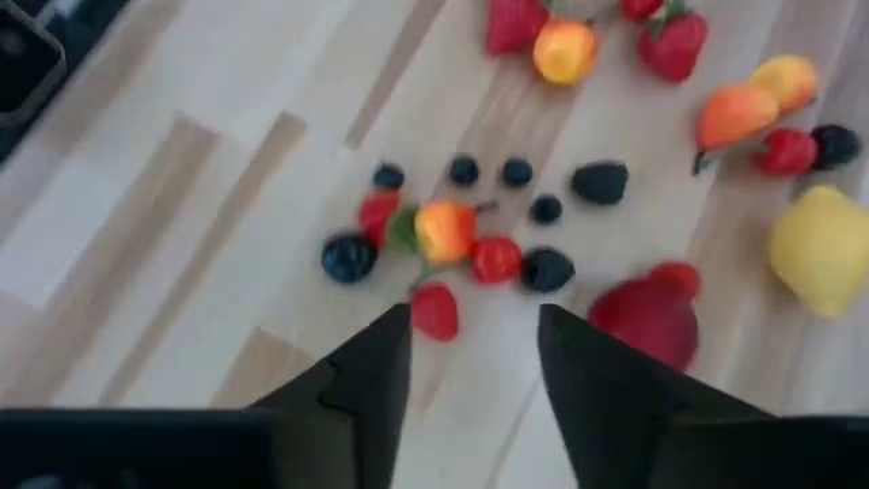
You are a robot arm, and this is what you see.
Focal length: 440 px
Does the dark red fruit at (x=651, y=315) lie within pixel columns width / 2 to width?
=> yes
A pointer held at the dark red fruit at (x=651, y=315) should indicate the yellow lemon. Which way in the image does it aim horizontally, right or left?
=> right
